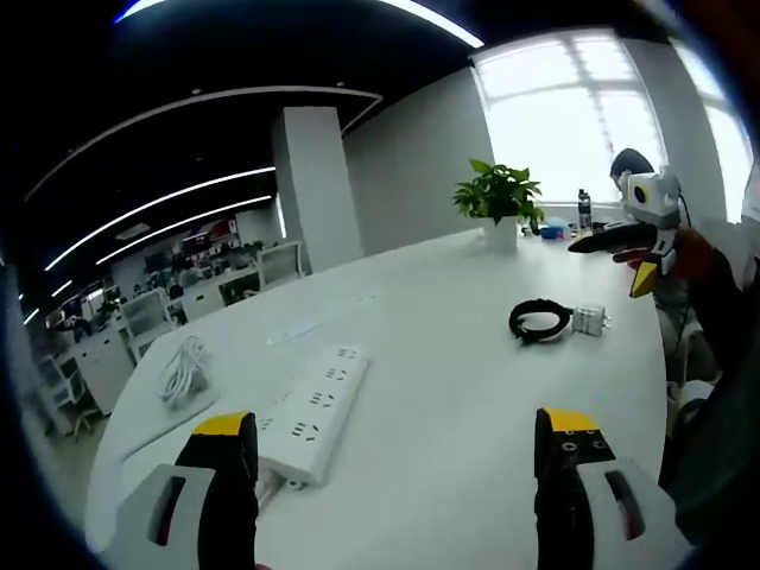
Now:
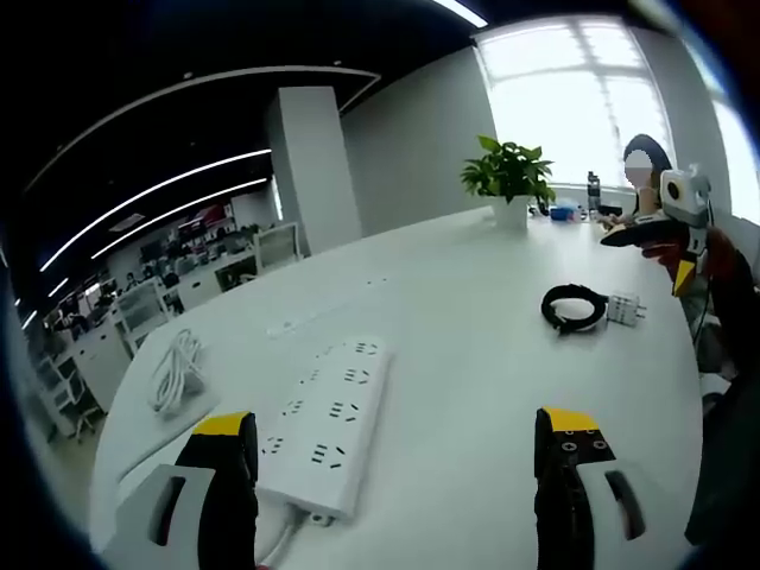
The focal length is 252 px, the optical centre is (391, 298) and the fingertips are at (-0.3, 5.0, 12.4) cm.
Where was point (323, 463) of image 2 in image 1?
[301, 436]
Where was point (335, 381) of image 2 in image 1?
[318, 377]
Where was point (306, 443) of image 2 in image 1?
[289, 422]
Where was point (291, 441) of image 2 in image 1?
[278, 420]
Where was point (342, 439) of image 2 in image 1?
[318, 420]
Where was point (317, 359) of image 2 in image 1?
[306, 362]
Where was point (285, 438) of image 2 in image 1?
[274, 419]
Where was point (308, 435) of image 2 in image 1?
[291, 416]
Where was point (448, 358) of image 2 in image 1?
[418, 363]
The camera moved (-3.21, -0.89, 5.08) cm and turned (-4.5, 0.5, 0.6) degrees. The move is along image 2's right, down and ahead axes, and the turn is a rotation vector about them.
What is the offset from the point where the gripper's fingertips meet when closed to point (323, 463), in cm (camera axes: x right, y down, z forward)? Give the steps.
In image 1: (301, 436)
Lens distortion: too large to triangulate
Depth ≈ 14.6 cm
Right of the camera ≈ -4.8 cm
Down from the camera ≈ 11.6 cm
Offset = (right, down, depth) - fingertips = (-4.8, 11.6, 14.6) - (-0.3, 5.0, 12.4) = (-4.5, 6.6, 2.2) cm
Would closing now pinch that exact spot? no
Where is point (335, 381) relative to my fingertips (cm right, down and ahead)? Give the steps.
In image 1: (318, 377)
Lens distortion: small
With the camera's turn undone = (318, 377) rotated by (4.5, -0.5, -0.6) degrees = (318, 357)
Shift in y = 357 - 381 = -24 px
Pixels from centre = 357 - 298 = 59 px
Depth = (focal length · move down - pixels from centre · move ahead) / shift = (252 · (-0.89) - 59 · 5.08) / (-24) = (-224.28 - 299.72) / (-24) = -524 / (-24) = 21.8 cm
Right of the camera ≈ -5.1 cm
Down from the camera ≈ 7.6 cm
Offset = (right, down, depth) - fingertips = (-5.1, 7.6, 21.8) - (-0.3, 5.0, 12.4) = (-4.8, 2.6, 9.4) cm
Would closing now pinch that exact spot? no
